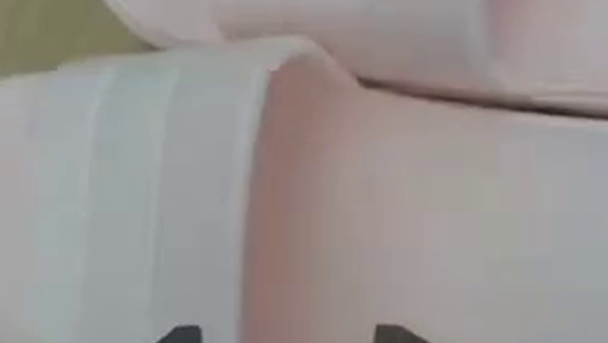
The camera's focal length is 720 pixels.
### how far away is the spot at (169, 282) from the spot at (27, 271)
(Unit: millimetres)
Around 50mm

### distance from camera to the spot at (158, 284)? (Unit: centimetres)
Around 15.7cm

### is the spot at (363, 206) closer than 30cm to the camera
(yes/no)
Yes

